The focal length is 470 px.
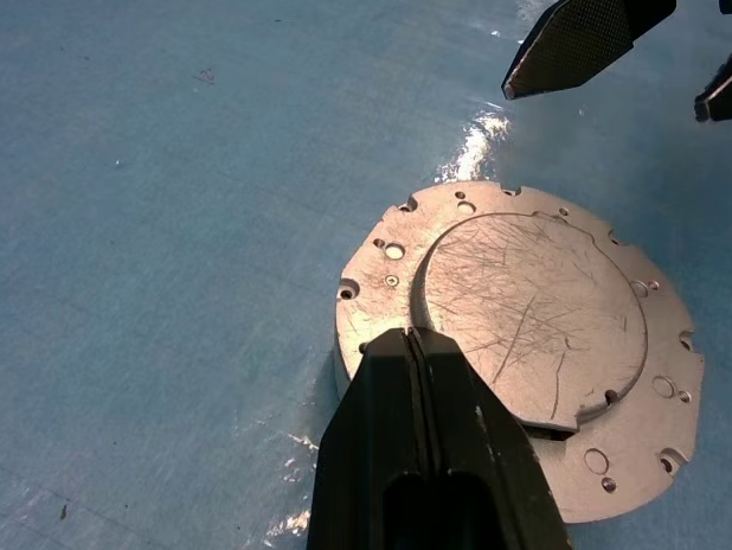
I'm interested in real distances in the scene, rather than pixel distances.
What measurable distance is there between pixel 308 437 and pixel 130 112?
147 millimetres

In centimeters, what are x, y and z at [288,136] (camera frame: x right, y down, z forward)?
(-3.2, -5.6, 19.0)

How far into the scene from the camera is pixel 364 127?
0.198 metres

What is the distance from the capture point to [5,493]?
0.384ft

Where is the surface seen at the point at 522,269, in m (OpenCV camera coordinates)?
(0.039, -0.001, 0.117)

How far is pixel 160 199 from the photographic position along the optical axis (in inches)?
6.53

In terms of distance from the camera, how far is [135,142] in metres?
0.178

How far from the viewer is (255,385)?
0.136 m

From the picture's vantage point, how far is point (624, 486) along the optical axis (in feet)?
0.307

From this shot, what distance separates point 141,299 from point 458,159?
13.3 cm

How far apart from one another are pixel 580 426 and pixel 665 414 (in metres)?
0.019

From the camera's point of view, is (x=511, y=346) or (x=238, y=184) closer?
(x=511, y=346)

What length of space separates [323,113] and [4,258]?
12.9 centimetres

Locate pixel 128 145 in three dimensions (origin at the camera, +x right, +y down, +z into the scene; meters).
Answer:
(-0.091, -0.050, 0.177)

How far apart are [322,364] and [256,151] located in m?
0.091

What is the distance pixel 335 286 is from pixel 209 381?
0.050 metres

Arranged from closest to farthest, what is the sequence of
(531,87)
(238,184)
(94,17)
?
(531,87)
(238,184)
(94,17)

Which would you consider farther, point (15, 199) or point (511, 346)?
point (15, 199)

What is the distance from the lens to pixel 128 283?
0.150 metres

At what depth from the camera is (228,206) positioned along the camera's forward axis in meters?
0.168

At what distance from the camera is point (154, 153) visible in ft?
0.578

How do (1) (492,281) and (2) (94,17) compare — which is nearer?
(1) (492,281)

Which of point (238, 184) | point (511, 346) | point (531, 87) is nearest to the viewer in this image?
point (511, 346)
